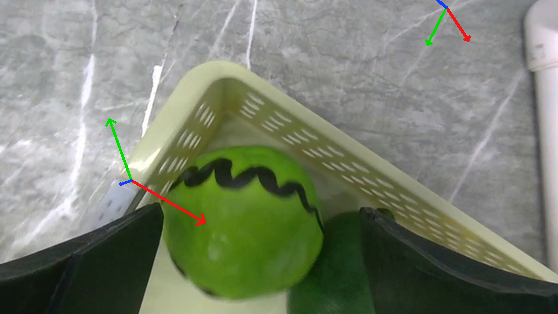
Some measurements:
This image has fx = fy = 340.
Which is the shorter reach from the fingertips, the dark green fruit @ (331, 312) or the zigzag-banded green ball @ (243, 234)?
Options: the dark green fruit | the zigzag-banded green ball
the zigzag-banded green ball
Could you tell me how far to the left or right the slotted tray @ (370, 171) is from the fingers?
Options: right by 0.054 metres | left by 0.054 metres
right by 0.054 metres
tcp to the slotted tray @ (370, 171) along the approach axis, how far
0.022 metres
